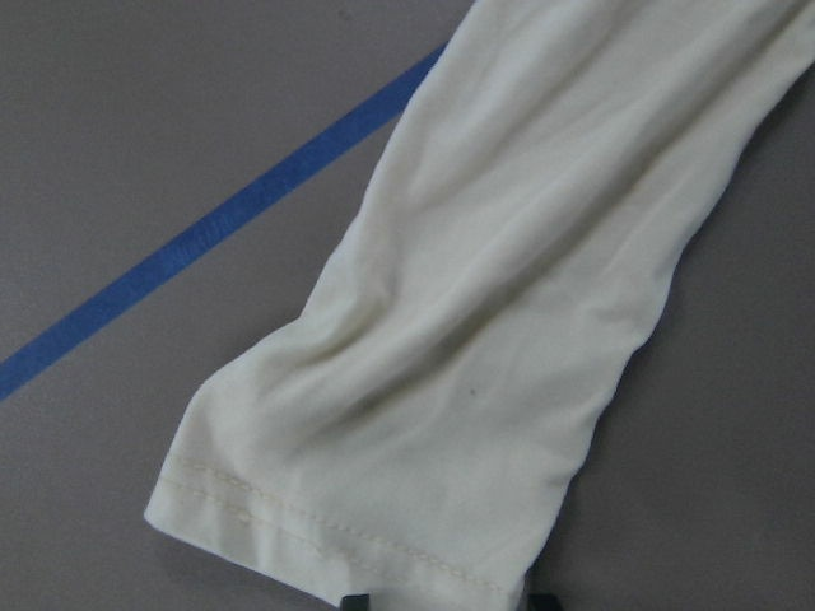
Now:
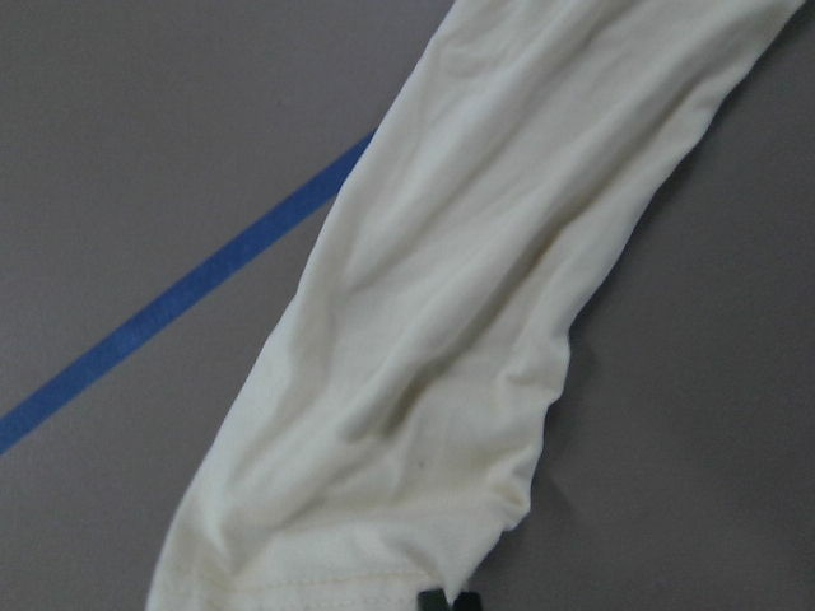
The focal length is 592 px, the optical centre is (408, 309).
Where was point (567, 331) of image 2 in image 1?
moved
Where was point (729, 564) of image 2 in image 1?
out of view
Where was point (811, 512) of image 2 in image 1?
out of view
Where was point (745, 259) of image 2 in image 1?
out of view
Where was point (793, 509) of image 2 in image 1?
out of view
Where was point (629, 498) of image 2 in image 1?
out of view
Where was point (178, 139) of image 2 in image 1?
out of view
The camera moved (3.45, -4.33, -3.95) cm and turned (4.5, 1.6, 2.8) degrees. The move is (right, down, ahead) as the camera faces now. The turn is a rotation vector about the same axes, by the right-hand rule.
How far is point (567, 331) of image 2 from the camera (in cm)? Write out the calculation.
In image 1: it moved, so can't triangulate
Depth by eye: about 20.6 cm
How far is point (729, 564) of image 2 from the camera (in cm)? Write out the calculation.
In image 1: out of view, so can't triangulate
Depth by eye: about 19.2 cm
